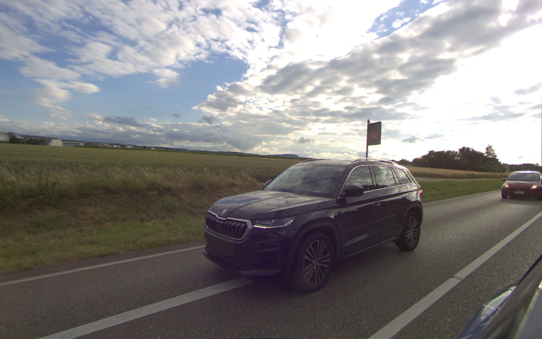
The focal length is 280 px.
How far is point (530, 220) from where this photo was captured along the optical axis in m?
8.31

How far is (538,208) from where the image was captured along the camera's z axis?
11.0 meters

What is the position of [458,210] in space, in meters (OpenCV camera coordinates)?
(6.94, 1.56, 10.16)

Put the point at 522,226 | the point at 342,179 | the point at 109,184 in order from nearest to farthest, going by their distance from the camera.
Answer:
1. the point at 342,179
2. the point at 522,226
3. the point at 109,184

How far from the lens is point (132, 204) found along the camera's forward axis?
347 inches

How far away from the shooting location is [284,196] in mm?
3859

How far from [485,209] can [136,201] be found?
12.5 m

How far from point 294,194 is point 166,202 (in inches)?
268

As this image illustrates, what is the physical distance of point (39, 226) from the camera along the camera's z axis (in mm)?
6893

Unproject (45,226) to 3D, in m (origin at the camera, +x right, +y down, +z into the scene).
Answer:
(-5.49, 1.44, 6.94)

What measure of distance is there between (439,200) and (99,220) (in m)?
14.1

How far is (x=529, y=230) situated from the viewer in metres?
6.92

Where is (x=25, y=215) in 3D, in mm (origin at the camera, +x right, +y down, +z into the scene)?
(-6149, 1201, 7116)

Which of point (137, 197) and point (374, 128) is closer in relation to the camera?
point (137, 197)

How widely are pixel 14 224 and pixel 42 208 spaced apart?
833mm

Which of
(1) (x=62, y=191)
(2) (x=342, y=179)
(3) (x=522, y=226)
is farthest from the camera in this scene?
(1) (x=62, y=191)

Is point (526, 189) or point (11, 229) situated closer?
point (11, 229)

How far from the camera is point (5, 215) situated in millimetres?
6902

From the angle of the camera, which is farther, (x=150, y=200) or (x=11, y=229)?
(x=150, y=200)

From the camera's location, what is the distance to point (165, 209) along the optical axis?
910 centimetres

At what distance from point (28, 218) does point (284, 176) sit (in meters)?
6.71

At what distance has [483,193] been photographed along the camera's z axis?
1794 centimetres

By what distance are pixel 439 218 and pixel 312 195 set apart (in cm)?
669
